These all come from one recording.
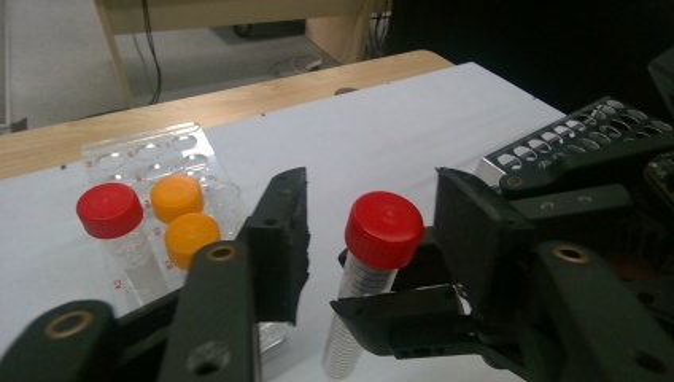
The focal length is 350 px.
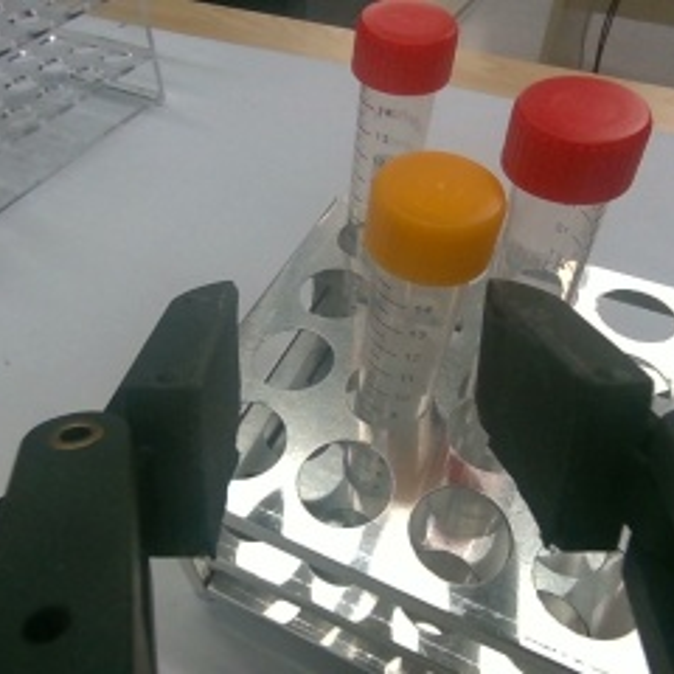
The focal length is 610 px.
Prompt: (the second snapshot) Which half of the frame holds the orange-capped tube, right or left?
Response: right

